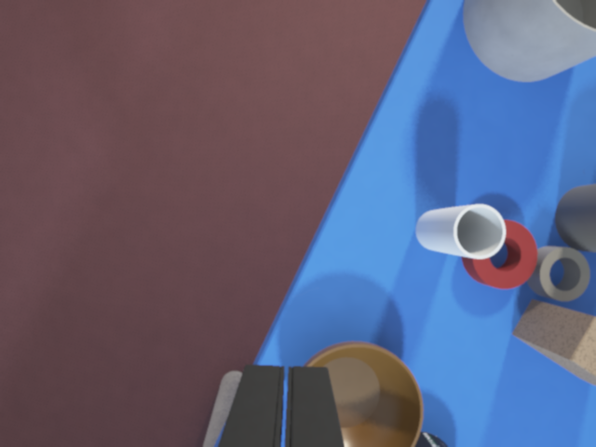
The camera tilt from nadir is 5 deg.
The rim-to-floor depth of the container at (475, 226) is 6.7 cm.
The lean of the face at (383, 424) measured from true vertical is 46 deg.
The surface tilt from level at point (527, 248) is 0 deg.
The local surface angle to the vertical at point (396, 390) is 42 deg.
